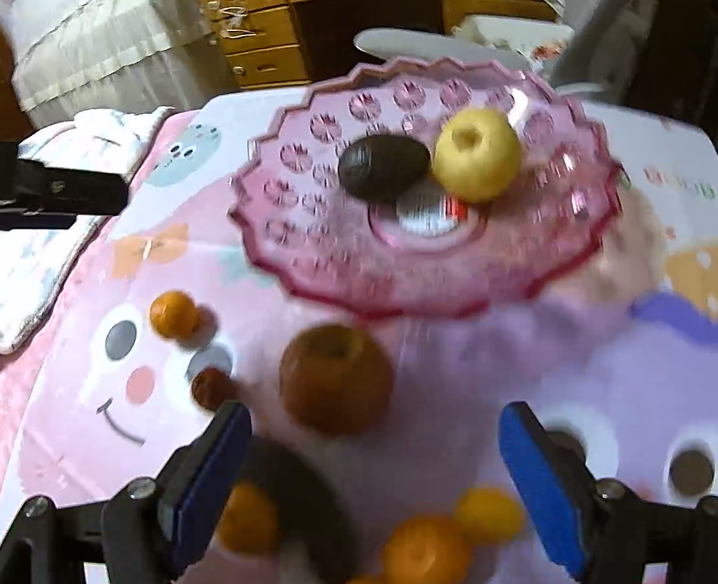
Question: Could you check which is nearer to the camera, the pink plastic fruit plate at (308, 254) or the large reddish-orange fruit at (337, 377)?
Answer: The large reddish-orange fruit

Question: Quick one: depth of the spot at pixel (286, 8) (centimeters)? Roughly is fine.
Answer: About 103 centimeters

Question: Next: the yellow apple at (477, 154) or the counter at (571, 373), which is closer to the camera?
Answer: The counter

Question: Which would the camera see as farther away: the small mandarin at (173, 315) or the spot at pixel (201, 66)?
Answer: The spot at pixel (201, 66)

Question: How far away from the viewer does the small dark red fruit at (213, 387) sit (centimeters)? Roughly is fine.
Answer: About 25 centimeters

